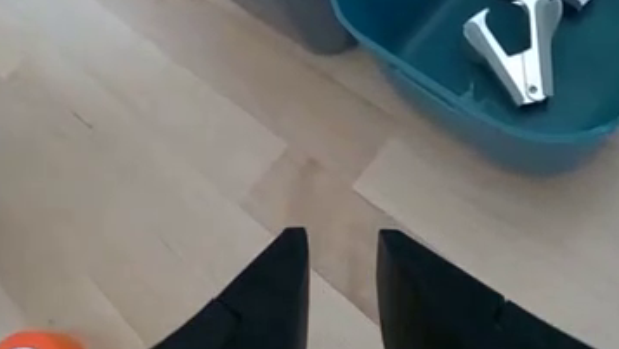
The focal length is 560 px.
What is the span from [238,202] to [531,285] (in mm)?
163

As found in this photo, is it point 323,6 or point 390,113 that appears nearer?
point 323,6

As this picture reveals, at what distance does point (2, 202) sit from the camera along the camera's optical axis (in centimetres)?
38.9

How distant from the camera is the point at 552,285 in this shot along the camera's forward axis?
26.6 cm

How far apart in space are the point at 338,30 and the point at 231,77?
8.3 cm

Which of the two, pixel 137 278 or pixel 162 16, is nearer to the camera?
pixel 137 278

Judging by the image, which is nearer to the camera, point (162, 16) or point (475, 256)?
point (475, 256)

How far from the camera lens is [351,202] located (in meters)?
0.31

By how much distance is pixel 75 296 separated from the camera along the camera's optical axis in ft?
1.13

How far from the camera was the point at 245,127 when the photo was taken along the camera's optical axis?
0.35 meters

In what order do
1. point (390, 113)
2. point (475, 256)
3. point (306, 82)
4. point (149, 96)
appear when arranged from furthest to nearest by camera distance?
point (149, 96), point (306, 82), point (390, 113), point (475, 256)

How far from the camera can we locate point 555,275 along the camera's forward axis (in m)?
0.27

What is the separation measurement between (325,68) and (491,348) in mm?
295

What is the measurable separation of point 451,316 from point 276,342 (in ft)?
0.08

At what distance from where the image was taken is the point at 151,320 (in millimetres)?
322

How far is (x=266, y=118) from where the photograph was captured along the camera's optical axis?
0.35m

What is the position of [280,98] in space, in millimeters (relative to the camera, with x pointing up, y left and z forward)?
(47, 19, 349)

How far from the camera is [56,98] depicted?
1.342ft

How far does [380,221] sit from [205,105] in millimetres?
141

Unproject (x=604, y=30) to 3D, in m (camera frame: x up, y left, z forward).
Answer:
(0.075, -0.154, 0.296)

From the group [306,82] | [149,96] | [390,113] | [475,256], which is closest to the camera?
[475,256]

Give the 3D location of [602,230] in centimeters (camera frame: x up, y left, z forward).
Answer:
(-2.6, -13.7, 26.8)
